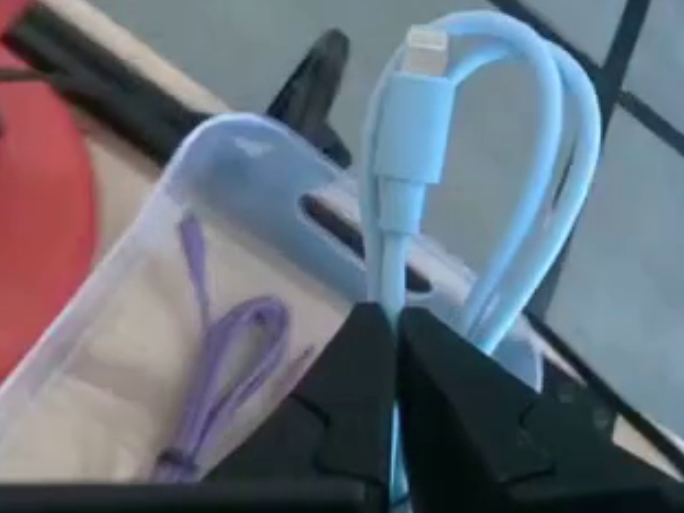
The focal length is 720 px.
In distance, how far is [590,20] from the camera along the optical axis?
6.142 ft

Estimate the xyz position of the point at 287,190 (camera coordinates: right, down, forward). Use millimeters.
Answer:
(-19, -23, 246)

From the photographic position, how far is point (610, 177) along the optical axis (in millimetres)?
1698

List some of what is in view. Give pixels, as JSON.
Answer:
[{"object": "clear bin", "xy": [115, 331]}, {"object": "white cable", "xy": [414, 128]}, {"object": "purple cable", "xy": [218, 362]}]

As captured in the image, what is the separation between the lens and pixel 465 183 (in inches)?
58.32

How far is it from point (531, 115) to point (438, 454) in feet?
5.436

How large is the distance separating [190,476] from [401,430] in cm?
16.8

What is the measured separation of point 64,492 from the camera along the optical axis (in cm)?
3.6

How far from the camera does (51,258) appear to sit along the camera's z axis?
0.228m

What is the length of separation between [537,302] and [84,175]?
1.327 metres

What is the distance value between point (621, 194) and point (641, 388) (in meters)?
0.455

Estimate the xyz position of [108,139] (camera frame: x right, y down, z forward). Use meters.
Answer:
(-0.090, -0.045, 0.270)

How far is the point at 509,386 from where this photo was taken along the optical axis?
0.261ft

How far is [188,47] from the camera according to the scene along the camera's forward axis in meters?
1.299

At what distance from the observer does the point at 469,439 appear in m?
0.069

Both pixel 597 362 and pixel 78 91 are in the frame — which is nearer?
pixel 78 91

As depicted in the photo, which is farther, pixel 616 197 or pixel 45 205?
pixel 616 197
